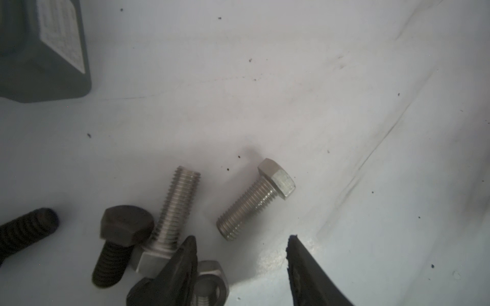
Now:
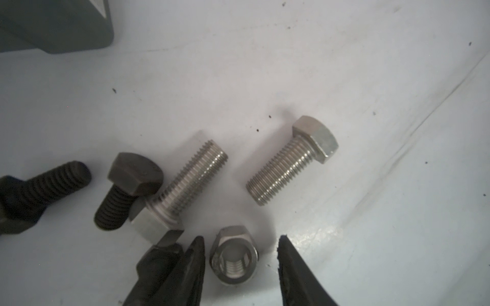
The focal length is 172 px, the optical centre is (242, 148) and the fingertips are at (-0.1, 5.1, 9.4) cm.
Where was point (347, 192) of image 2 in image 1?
[308, 222]
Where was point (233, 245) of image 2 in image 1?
[205, 281]
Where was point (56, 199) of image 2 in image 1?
[17, 250]
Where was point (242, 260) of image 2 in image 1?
[212, 295]
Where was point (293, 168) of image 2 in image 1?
[258, 206]
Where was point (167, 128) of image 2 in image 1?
[141, 170]
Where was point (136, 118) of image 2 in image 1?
[110, 161]
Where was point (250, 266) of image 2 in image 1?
[220, 303]
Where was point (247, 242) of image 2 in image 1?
[217, 278]
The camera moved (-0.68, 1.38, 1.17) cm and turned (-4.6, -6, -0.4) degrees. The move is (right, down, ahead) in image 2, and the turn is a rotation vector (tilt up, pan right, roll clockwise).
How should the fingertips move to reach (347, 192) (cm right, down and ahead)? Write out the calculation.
Match in image 1: (308, 222)
Lens distortion: small
With the camera's turn undone = (308, 222) rotated by (4.6, 6, 0.4) degrees = (327, 210)
Parallax in x = 327 - 347 = -20 px
Pixels from centre = 327 - 242 = 85 px
Depth = (focal length * move right - pixels from centre * move ahead) / parallax = (172 * (-0.68) - 85 * 1.17) / (-20) = (-116.96 - 99.45) / (-20) = -216.41 / (-20) = 10.8 cm
Right of the camera ≈ 6.6 cm
Down from the camera ≈ 2.6 cm
From the fingertips = (right, down, depth) - fingertips = (6.6, 2.6, 10.8) - (-0.1, 5.1, 9.4) = (6.7, -2.5, 1.4) cm
Between the fingers? no
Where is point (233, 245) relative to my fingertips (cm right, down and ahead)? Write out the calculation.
Match in image 1: (205, 281)
Lens distortion: small, but non-square pixels can throw off triangulation
Depth ≈ 9.3 cm
Right of the camera ≈ -0.5 cm
Down from the camera ≈ 4.9 cm
From the fingertips = (right, down, depth) - fingertips = (-0.5, 4.9, 9.3) - (-0.1, 5.1, 9.4) = (-0.4, -0.2, -0.1) cm
Between the fingers? yes
